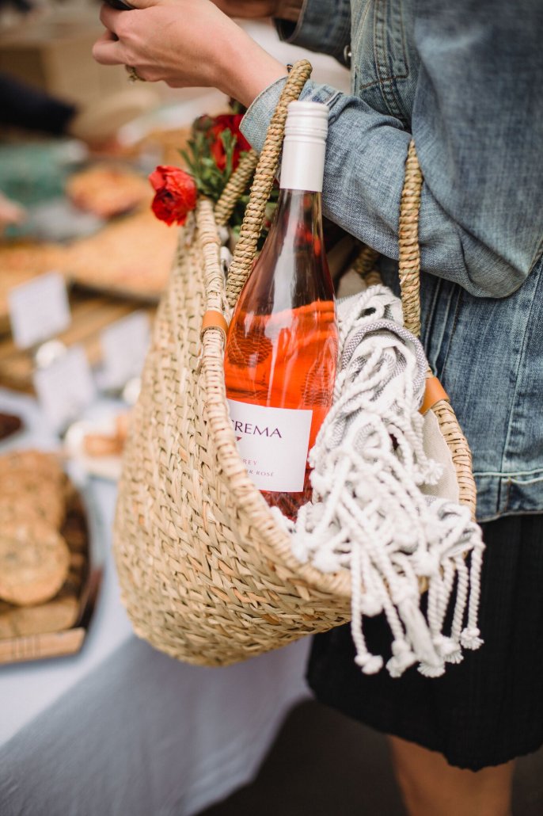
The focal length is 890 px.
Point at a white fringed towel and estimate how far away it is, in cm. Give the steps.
Pixel: (390, 497)
Opposite edges: (358, 295), (419, 671)
Size in the image = sqrt((419 - 358)**2 + (671 - 295)**2) = 381 px
True size ~ 24.5 cm
Depth = focal length * true size / size in the image = 890 * 24.5 / 381 = 57.2 cm
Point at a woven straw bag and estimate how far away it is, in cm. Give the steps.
Pixel: (199, 468)
Opposite edges: (199, 660), (301, 60)
Size in the image = sqrt((301 - 199)**2 + (660 - 60)**2) = 609 px
True size ~ 44.2 cm
Depth = focal length * true size / size in the image = 890 * 44.2 / 609 = 64.6 cm
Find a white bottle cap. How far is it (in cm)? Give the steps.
Pixel: (304, 146)
Opposite edges: (300, 189), (309, 102)
Size in the image = sqrt((309 - 300)**2 + (189 - 102)**2) = 87 px
True size ~ 5.8 cm
Depth = focal length * true size / size in the image = 890 * 5.8 / 87 = 59.3 cm
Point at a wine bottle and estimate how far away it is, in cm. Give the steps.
Pixel: (286, 327)
Opposite edges: (270, 504), (305, 102)
Size in the image = sqrt((305 - 270)**2 + (504 - 102)**2) = 404 px
True size ~ 29.1 cm
Depth = focal length * true size / size in the image = 890 * 29.1 / 404 = 64.1 cm
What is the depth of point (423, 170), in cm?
60.8
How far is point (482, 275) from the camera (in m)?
0.632
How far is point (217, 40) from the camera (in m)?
0.643
